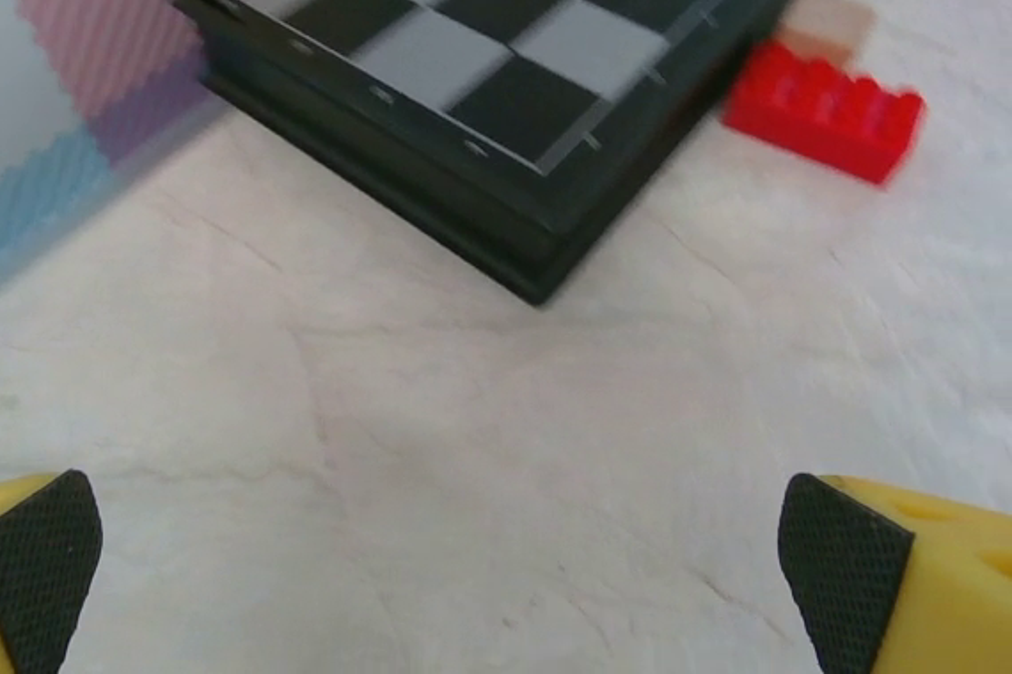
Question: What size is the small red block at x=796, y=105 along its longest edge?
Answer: 64 mm.

